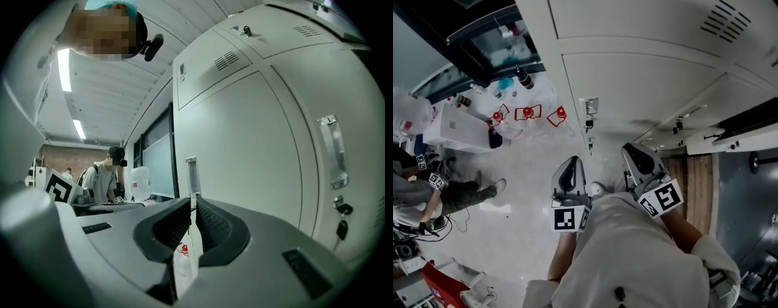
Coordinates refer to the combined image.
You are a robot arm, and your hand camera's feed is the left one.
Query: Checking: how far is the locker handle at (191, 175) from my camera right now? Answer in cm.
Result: 23.9
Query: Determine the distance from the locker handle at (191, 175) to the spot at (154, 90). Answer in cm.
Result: 197.3
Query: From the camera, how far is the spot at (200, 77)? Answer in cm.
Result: 24.1
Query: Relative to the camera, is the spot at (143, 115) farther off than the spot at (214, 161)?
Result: yes
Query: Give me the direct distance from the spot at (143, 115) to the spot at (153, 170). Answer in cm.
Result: 139.1
